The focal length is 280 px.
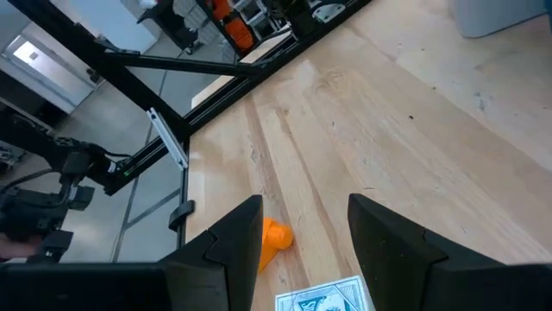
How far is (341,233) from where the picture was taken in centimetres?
30.1

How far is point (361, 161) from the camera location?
343mm

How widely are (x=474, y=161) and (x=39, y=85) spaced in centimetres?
653.7

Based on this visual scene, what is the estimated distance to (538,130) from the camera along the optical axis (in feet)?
0.82

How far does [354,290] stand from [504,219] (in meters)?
0.14

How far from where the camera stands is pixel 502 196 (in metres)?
0.24

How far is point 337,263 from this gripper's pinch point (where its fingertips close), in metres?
0.20

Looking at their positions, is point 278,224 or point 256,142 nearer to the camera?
point 278,224

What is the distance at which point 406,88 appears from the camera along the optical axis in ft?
1.21

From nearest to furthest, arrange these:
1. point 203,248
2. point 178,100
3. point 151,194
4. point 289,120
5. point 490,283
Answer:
point 490,283
point 203,248
point 289,120
point 151,194
point 178,100

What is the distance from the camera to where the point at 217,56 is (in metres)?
2.87

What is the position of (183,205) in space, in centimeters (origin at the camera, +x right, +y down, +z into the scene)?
(-16.9, 8.6, 49.9)

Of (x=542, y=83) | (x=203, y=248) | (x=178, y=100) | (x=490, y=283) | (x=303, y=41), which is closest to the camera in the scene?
(x=490, y=283)

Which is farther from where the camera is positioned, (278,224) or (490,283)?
(278,224)

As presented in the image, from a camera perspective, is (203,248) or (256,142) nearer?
(203,248)

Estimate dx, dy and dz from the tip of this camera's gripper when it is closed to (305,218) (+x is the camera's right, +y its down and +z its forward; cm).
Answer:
(2.4, 5.6, 23.0)

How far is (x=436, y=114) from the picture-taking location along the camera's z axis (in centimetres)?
32.0

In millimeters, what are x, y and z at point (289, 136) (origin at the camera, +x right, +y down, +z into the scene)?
(20, -33, 451)

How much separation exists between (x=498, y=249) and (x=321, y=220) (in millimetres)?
164

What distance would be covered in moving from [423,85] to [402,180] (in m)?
0.14

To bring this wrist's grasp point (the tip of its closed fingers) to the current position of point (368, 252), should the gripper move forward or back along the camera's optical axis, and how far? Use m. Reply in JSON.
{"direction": "back", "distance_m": 0.024}

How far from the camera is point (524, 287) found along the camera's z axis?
0.04 m

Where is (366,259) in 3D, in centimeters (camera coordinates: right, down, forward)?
(2.8, 3.2, 8.7)

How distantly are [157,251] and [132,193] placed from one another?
1011mm

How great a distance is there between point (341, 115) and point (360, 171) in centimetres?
11.1

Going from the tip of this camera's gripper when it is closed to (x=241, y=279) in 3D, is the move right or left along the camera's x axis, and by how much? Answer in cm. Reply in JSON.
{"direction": "left", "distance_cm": 2.0}

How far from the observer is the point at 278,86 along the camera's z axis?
0.57 metres
